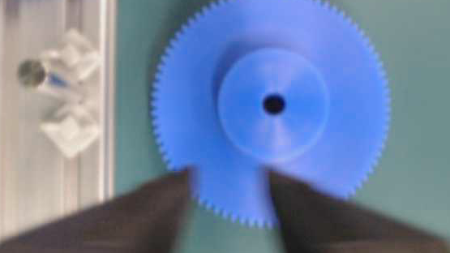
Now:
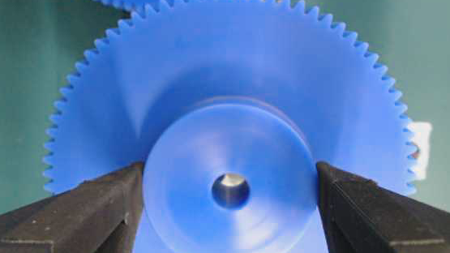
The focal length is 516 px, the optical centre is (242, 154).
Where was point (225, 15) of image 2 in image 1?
out of view
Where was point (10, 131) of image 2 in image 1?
out of view
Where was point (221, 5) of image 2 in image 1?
out of view
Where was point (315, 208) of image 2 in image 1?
moved
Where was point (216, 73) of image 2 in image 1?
out of view
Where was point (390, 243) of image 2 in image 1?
on the gripper
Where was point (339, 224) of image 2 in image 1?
on the gripper
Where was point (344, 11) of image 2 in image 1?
out of view
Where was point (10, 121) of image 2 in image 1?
out of view
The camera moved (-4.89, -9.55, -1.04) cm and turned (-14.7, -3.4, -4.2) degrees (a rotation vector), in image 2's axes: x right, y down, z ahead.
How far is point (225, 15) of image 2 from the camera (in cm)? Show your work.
In image 1: out of view, so can't triangulate
Depth ≈ 15.5 cm
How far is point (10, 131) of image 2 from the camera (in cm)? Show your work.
In image 1: out of view, so can't triangulate
Depth ≈ 28.0 cm
